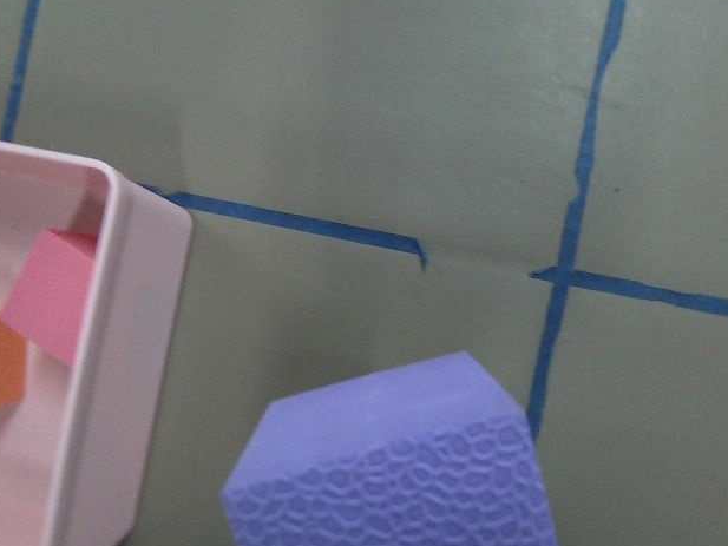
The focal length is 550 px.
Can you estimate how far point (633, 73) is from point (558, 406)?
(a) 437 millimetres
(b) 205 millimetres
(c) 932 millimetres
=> b
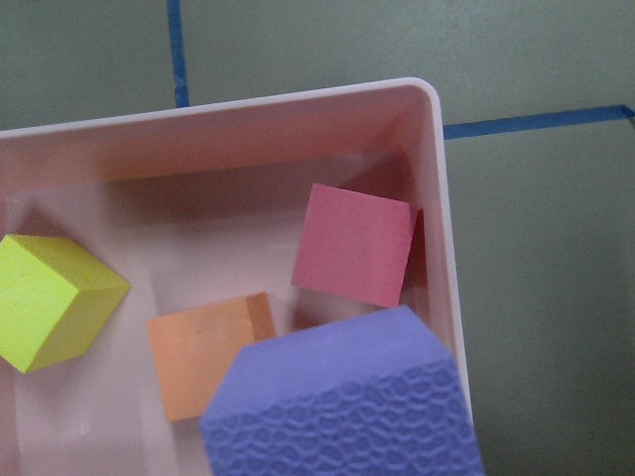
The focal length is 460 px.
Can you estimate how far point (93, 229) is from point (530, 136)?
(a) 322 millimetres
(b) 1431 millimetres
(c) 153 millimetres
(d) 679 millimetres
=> a
